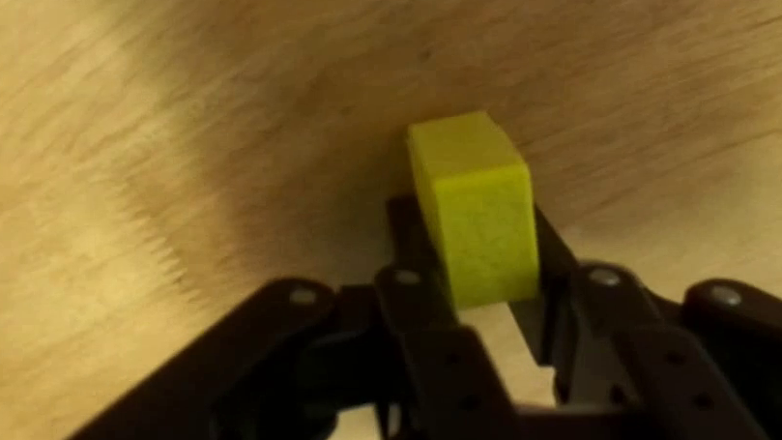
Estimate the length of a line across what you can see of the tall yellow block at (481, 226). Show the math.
True size ≈ 4.2 cm
Endpoints: (459, 115), (497, 303)
Size in the image = sqrt((497 - 459)^2 + (303 - 115)^2) = 192 px
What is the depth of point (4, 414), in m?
0.188
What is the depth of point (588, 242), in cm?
17.4
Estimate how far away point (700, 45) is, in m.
0.156
